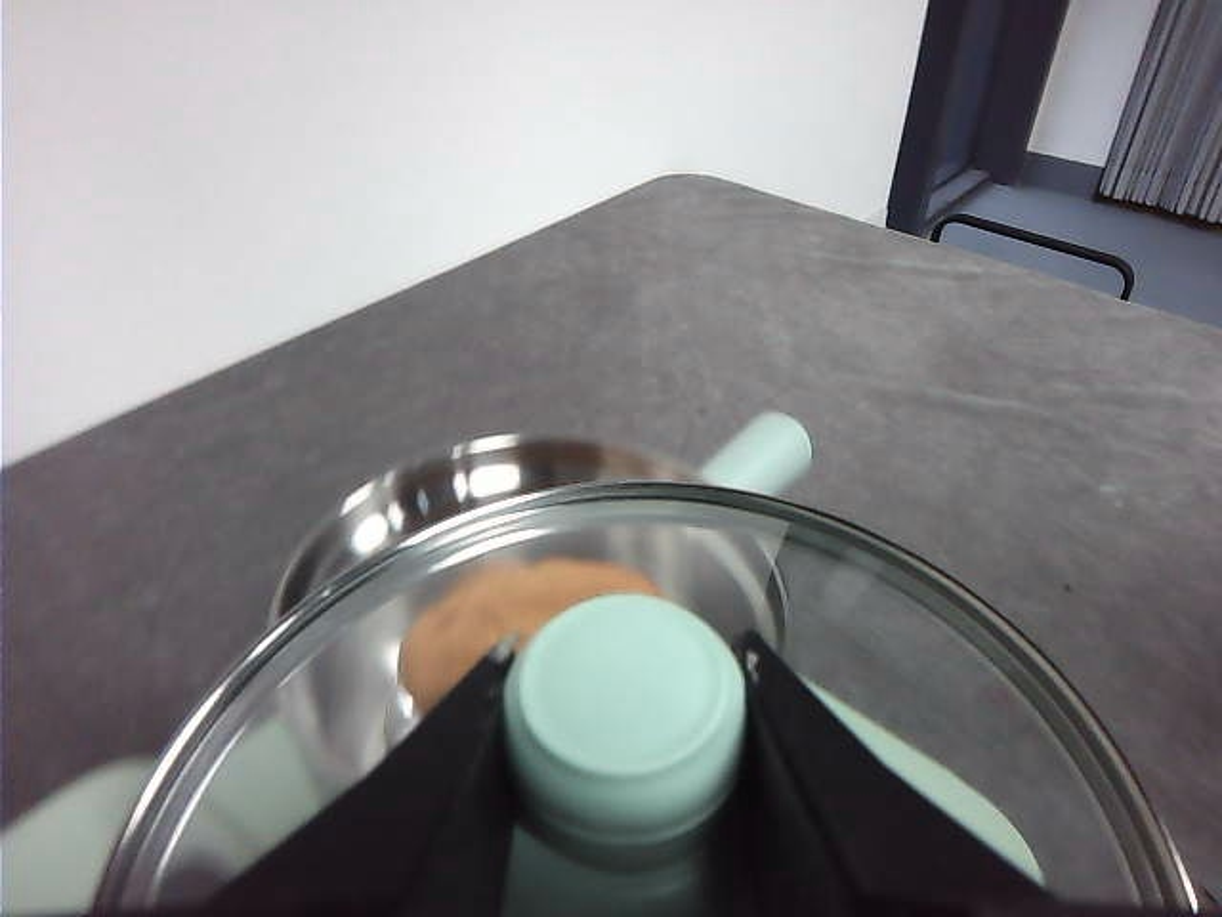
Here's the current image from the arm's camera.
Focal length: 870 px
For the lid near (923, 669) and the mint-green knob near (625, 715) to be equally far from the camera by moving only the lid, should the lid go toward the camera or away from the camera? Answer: Toward the camera
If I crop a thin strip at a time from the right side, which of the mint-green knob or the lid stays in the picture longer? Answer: The mint-green knob
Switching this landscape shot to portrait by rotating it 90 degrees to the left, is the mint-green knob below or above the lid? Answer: Below
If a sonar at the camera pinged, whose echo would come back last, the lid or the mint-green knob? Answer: The lid
